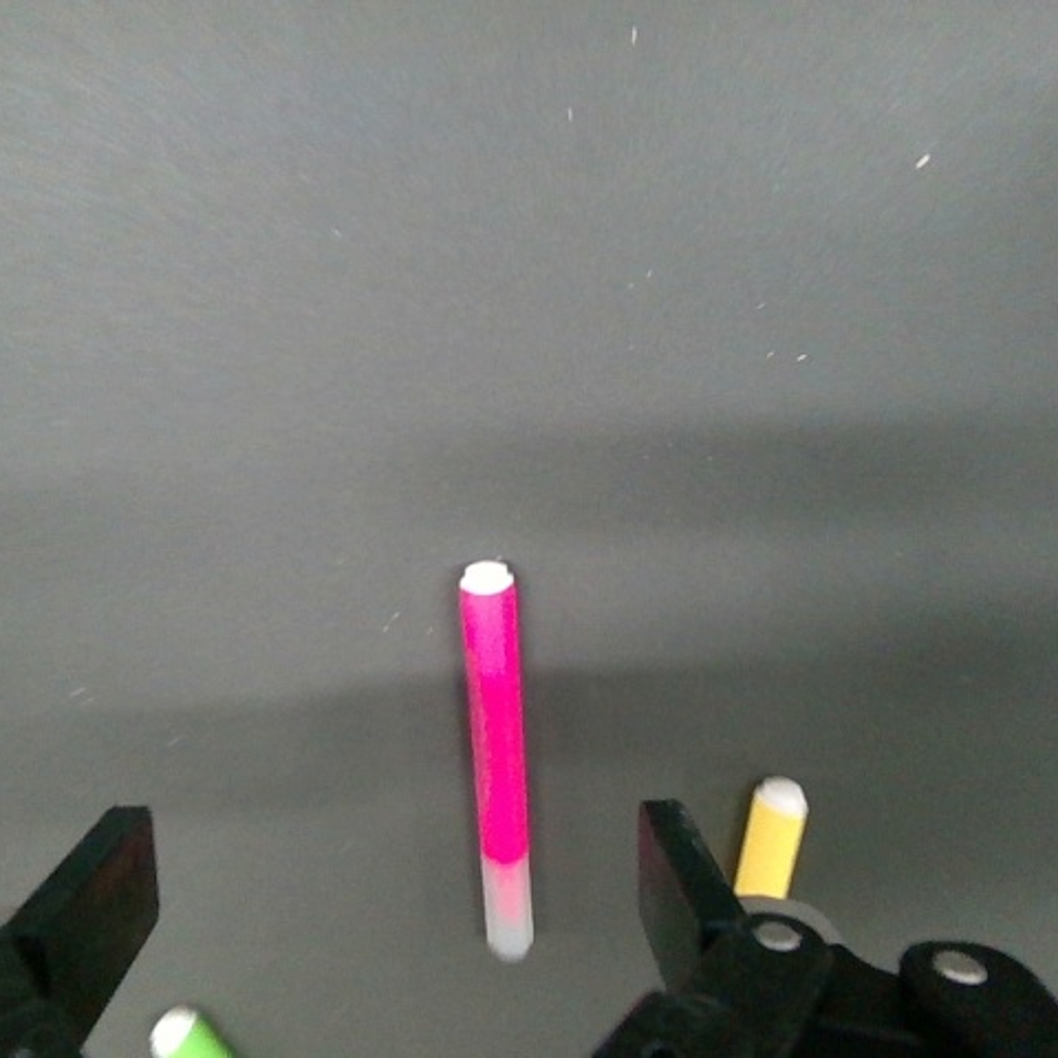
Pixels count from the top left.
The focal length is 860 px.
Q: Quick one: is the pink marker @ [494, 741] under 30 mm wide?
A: yes
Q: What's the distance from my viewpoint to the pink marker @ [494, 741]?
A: 9.9 in
